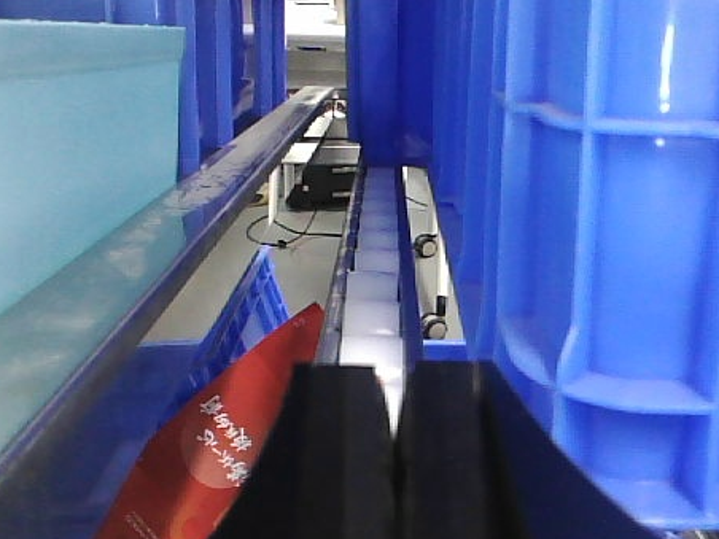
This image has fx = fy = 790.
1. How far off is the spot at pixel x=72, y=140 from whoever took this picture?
Estimated at 304 mm.
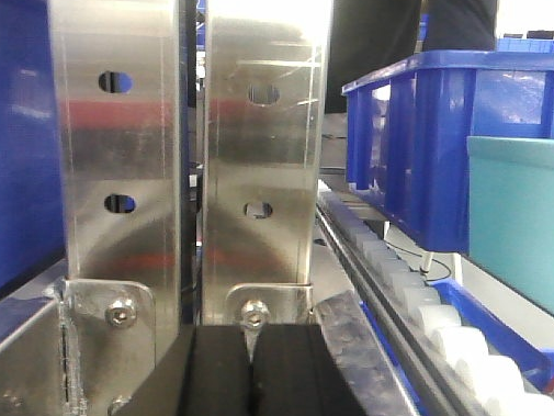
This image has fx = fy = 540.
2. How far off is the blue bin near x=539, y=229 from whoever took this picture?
Estimated at 381 mm.
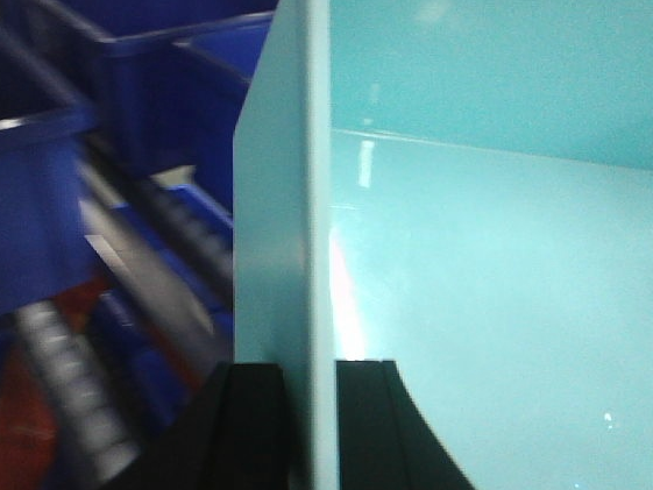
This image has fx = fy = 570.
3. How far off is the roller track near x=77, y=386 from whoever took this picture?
Estimated at 473 mm.
